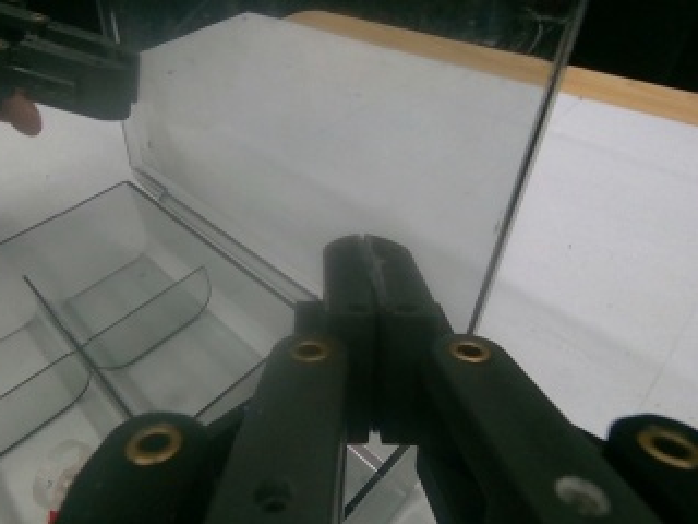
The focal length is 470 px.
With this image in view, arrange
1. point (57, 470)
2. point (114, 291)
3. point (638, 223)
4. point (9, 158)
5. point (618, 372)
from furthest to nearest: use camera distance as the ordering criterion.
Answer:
1. point (9, 158)
2. point (638, 223)
3. point (114, 291)
4. point (618, 372)
5. point (57, 470)

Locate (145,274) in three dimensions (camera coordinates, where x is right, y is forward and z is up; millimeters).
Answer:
(-105, 237, -6)

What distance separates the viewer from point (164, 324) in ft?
0.666

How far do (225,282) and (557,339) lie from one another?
0.147m

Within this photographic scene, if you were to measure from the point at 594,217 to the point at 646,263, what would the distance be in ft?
0.121

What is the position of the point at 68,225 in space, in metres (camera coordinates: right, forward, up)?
(-0.127, 0.206, 0.016)

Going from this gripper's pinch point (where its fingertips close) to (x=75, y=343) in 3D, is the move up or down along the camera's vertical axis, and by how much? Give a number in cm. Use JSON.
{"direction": "down", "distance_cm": 2.5}

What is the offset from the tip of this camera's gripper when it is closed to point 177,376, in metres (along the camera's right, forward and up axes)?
(-0.073, 0.079, -0.039)

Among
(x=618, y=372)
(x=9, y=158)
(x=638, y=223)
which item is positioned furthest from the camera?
(x=9, y=158)

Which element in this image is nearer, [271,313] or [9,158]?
[271,313]

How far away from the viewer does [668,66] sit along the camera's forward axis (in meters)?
1.365

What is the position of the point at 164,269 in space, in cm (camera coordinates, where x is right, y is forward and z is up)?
(-9.5, 23.9, -0.4)

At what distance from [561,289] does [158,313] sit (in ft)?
0.590

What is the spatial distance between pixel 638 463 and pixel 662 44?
1675mm

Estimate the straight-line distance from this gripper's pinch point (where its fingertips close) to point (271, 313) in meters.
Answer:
0.110

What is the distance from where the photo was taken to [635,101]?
38.2 cm

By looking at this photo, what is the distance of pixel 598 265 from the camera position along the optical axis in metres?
0.231

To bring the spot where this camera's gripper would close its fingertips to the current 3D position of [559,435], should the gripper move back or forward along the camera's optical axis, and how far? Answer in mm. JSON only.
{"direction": "back", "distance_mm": 56}

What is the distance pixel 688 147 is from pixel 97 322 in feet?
1.160

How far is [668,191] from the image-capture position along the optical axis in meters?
0.271

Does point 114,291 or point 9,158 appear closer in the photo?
point 114,291

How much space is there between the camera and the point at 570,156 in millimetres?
300

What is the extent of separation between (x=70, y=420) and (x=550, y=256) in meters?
0.224

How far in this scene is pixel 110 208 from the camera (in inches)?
8.54

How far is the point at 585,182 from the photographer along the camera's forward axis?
28.0 cm

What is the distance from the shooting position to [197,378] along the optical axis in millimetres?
191

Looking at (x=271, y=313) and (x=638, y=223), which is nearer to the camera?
(x=271, y=313)
